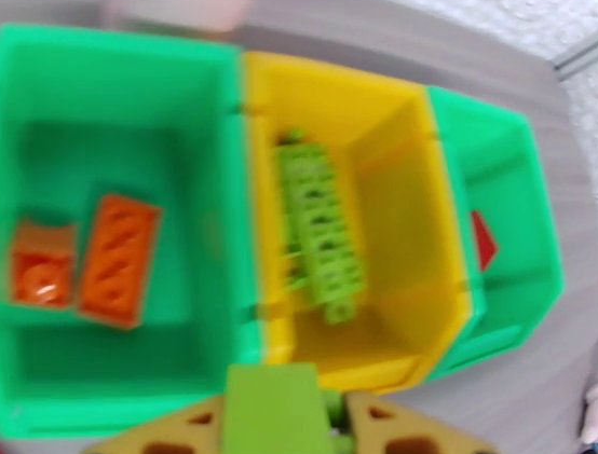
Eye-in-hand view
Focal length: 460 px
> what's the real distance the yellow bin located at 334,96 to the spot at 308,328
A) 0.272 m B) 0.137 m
B
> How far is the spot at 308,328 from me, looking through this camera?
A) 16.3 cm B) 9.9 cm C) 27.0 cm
C
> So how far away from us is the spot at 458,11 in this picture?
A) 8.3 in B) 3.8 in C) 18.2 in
C
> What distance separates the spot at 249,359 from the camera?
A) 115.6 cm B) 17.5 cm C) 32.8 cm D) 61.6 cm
B
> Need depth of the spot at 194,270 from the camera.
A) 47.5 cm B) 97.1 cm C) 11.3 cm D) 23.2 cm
D
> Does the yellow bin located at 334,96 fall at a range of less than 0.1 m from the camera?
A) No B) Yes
A
